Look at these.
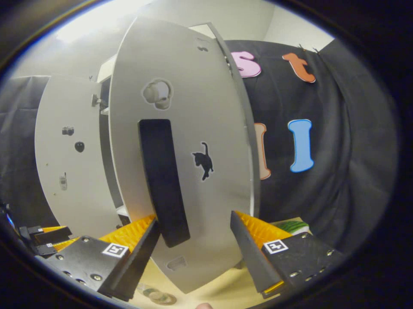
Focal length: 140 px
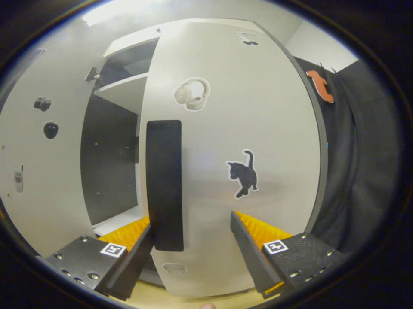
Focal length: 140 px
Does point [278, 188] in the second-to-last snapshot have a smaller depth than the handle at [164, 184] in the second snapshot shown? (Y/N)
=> N
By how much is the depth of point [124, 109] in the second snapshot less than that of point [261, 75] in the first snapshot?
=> 142mm
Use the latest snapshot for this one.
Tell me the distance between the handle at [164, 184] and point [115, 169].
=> around 369mm
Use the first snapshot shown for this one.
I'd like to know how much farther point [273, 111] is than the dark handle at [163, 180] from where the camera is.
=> around 470mm
